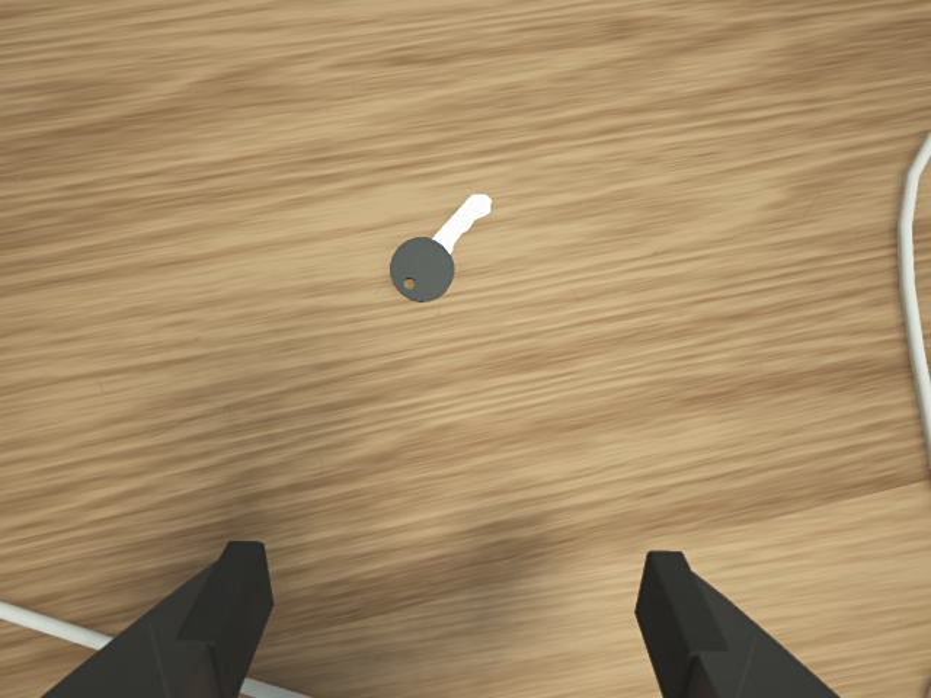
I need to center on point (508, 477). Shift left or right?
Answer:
right
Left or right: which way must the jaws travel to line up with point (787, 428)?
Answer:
right
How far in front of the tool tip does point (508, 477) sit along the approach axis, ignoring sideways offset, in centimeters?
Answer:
7.6
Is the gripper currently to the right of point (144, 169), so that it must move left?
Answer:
yes
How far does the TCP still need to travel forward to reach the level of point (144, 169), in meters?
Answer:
0.110
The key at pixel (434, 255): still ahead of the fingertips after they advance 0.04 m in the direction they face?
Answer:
yes
